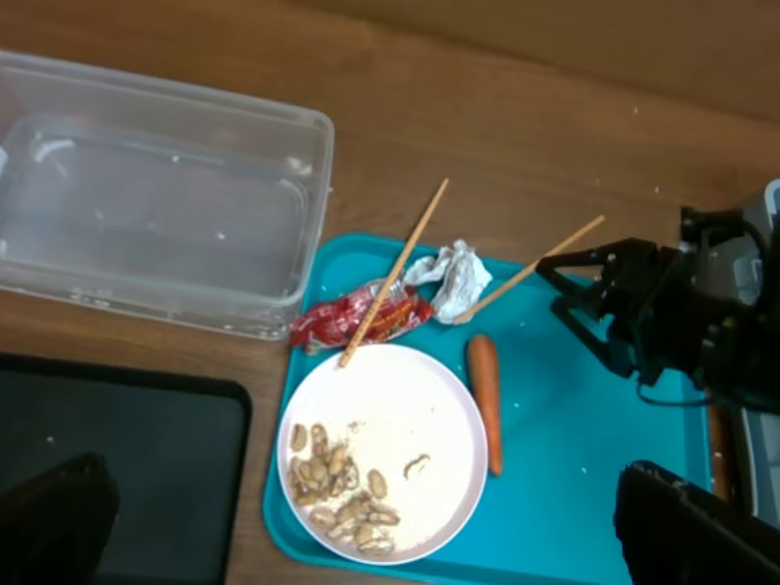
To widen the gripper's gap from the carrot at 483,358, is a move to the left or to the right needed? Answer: left
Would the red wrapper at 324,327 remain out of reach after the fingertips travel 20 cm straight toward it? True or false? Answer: True
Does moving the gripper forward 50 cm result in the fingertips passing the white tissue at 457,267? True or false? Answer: True
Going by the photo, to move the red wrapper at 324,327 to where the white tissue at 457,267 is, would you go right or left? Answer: right
